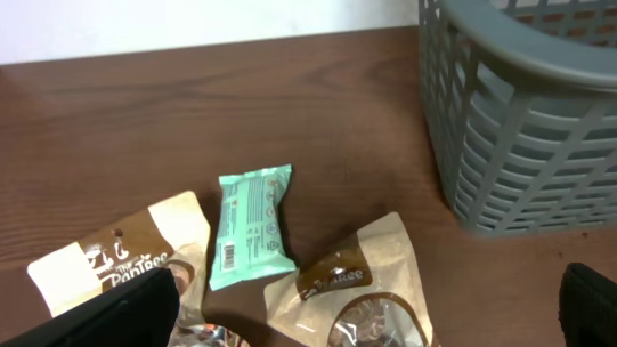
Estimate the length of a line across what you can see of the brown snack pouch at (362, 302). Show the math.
True span ≈ 13.6 cm
Endpoints: (276, 328), (421, 286)
Span in the image = √((421 - 276)² + (328 - 286)²) = 151 px
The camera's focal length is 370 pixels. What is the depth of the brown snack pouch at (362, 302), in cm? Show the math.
Depth = focal length × true span / span in the image = 370 × 13.6 / 151 = 33.3 cm
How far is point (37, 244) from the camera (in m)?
0.42
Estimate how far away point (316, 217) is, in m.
0.42
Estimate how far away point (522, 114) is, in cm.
19.5
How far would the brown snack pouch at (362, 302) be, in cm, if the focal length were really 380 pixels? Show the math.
Depth = focal length × true span / span in the image = 380 × 13.6 / 151 = 34.2 cm
